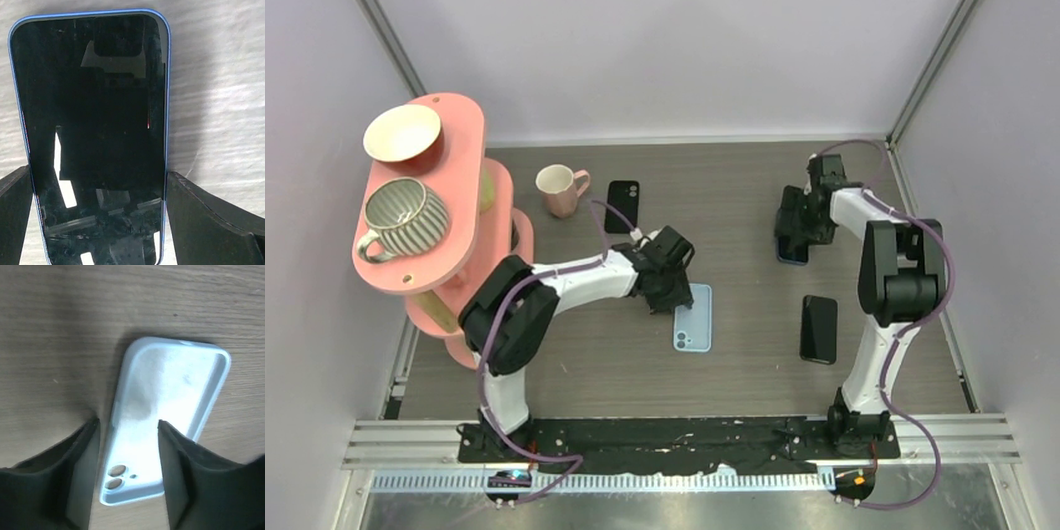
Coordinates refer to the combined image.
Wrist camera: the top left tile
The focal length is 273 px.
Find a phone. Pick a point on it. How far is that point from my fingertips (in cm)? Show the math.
Where the fingertips would meet: at (98, 176), depth ≈ 14.9 cm
Phone: at (89, 116), depth ≈ 13.0 cm
Forward = object depth − fingertip depth = 13.0 − 14.9 = -1.9 cm
Right of the fingertips ≈ -0.4 cm
Down from the fingertips ≈ -3.1 cm
Straight-line distance = √(forward² + right² + down²) = √((-1.9)² + (-0.4)² + (-3.1)²) = 3.7 cm
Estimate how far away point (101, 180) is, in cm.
14.1
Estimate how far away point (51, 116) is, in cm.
13.2
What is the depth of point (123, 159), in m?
0.137
